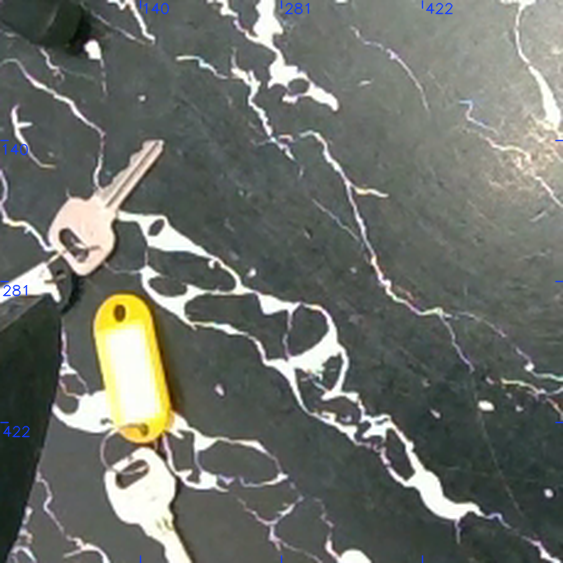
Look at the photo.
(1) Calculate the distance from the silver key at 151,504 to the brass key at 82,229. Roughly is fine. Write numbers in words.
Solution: four inches
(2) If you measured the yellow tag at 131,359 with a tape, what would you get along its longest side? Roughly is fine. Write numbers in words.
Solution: two inches
